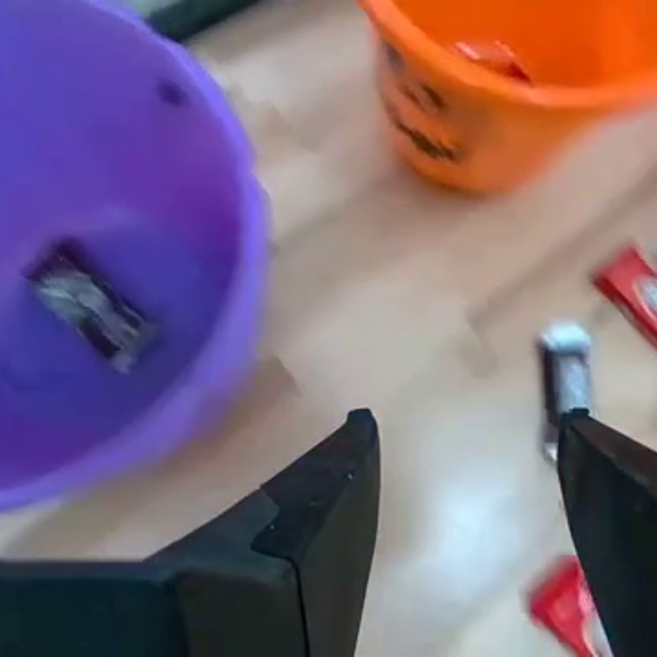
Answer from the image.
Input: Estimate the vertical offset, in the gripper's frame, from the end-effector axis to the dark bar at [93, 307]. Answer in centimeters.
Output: 3.1 cm down
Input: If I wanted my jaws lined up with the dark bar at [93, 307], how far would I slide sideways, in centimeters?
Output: 17.1 cm to the left
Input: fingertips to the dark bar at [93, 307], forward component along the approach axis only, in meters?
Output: 0.181 m
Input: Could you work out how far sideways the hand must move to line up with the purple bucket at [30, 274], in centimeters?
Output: 20.4 cm to the left
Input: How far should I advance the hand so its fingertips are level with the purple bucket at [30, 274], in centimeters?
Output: 18.8 cm
